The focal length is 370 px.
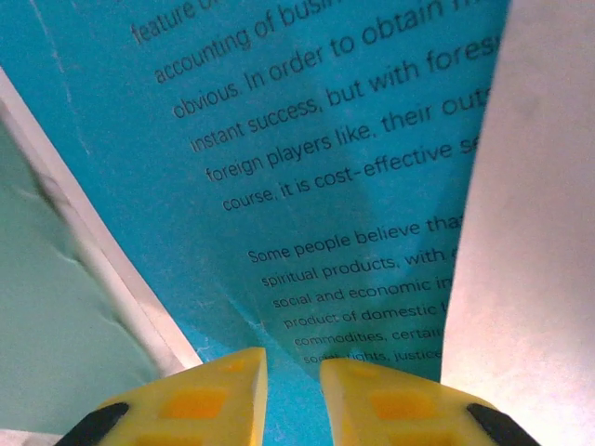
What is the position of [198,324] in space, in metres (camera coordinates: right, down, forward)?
(-0.026, 0.026, 0.094)

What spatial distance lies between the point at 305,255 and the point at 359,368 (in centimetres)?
2.7

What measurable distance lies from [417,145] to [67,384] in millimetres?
139

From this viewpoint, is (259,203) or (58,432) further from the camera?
(58,432)

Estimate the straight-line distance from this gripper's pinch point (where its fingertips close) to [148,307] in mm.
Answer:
42

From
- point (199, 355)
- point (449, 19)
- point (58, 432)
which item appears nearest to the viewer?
point (449, 19)

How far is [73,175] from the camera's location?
0.082 metres

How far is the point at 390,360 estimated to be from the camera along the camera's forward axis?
0.086 metres

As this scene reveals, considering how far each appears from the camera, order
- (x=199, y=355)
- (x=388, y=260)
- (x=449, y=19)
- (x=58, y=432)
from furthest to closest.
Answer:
(x=58, y=432)
(x=199, y=355)
(x=388, y=260)
(x=449, y=19)

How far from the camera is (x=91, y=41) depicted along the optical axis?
0.220 ft

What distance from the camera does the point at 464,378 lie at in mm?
84

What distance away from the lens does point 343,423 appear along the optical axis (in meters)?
0.069

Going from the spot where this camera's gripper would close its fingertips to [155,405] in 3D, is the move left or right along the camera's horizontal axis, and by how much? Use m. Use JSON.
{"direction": "left", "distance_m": 0.026}

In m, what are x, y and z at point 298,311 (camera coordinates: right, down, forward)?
(0.000, 0.020, 0.085)

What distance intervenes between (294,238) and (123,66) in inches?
1.85

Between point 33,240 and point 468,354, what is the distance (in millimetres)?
107

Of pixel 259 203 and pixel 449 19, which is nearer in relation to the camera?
pixel 449 19

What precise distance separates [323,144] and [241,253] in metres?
0.032

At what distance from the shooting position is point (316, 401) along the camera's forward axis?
98 millimetres

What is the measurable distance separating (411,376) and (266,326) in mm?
35

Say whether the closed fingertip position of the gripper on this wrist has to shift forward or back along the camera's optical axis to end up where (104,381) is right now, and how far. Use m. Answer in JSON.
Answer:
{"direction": "forward", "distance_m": 0.028}

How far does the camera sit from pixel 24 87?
2.94 inches

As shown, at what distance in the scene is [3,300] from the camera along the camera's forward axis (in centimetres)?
10.8

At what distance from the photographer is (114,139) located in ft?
0.251

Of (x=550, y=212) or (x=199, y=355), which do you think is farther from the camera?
(x=199, y=355)

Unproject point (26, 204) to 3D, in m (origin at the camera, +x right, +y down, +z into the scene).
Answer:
(-0.064, -0.005, 0.086)

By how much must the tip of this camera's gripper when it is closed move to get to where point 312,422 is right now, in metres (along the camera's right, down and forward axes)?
(0.004, 0.020, 0.010)
